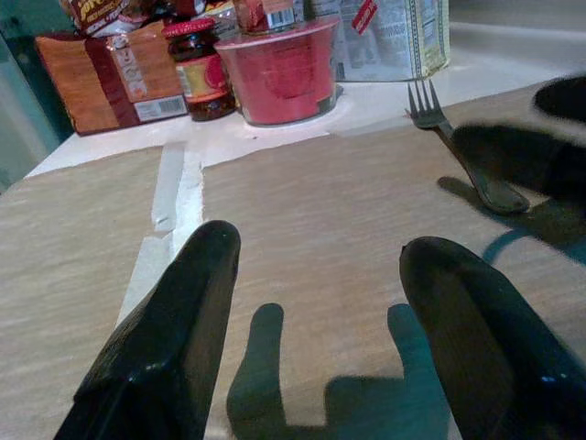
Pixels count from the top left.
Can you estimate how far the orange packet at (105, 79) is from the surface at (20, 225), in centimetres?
around 25.3 centimetres

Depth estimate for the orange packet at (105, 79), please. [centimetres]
around 46.2 centimetres

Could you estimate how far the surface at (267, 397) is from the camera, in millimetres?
around 131 millimetres

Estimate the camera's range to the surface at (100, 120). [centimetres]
around 48.9 centimetres

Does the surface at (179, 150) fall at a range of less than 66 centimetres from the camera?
yes

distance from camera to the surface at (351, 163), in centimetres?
around 27.3 centimetres

